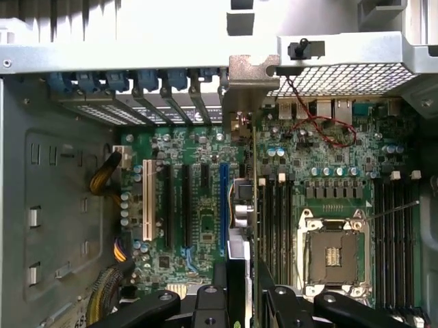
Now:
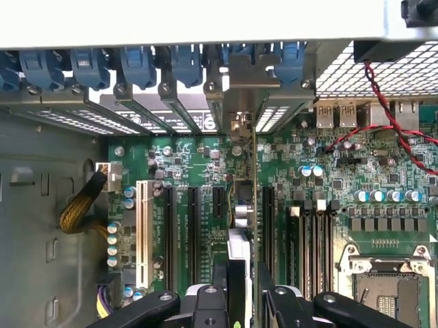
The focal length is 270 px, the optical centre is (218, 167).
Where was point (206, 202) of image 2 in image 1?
[196, 177]
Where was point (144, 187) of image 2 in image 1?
[148, 164]
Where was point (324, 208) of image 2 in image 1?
[283, 179]
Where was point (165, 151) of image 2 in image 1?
[165, 138]
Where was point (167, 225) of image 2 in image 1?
[166, 194]
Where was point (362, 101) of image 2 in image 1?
[310, 99]
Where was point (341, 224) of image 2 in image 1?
[300, 193]
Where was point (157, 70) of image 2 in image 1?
[159, 79]
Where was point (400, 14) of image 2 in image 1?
[287, 53]
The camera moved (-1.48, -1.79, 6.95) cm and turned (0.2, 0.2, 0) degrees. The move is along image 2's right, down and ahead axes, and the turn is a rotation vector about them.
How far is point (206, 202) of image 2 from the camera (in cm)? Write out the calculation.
Same point in image 1: (196, 177)
Lens distortion: small
Without the rotation = (196, 177) rotated by (-0.2, -0.2, 0) degrees = (195, 178)
Disparity in y = 178 - 202 = -24 px
Pixels from centre = 178 - 167 = 11 px
Depth = (focal length * move down - pixels from centre * move ahead) / disparity = (270 * (-1.79) - 11 * 6.95) / (-24) = (-483.3 - 76.45) / (-24) = -559.75 / (-24) = 23.3 cm
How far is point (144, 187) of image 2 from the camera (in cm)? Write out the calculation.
Same point in image 1: (148, 164)
Lens distortion: small
Without the rotation = (148, 164) rotated by (-0.2, -0.2, 0) degrees = (147, 165)
Disparity in y = 165 - 187 = -22 px
Pixels from centre = 165 - 167 = -2 px
Depth = (focal length * move down - pixels from centre * move ahead) / disparity = (270 * (-1.79) - (-2) * 6.95) / (-22) = (-483.3 - (-13.9)) / (-22) = -469.4 / (-22) = 21.3 cm
